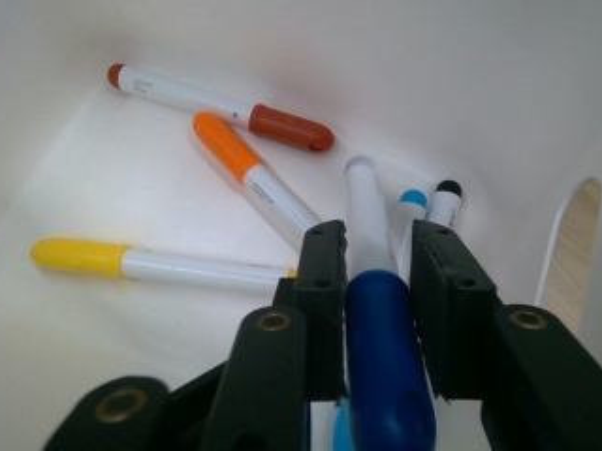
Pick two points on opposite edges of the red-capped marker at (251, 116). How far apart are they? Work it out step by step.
Physical size ≈ 13.2 cm
Edges: (110, 70), (332, 143)
Size in pixels = √((332 − 110)² + (143 − 70)²) = 234 px
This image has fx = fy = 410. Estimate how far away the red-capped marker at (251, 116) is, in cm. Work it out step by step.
Distance from the camera = focal length × physical size ÷ size in pixels = 410 × 13.2 ÷ 234 = 23.1 cm
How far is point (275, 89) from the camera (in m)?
0.227
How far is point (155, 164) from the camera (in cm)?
22.9
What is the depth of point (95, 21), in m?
0.213
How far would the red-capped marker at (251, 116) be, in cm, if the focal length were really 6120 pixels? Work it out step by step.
Distance from the camera = focal length × physical size ÷ size in pixels = 6120 × 13.2 ÷ 234 = 345.2 cm
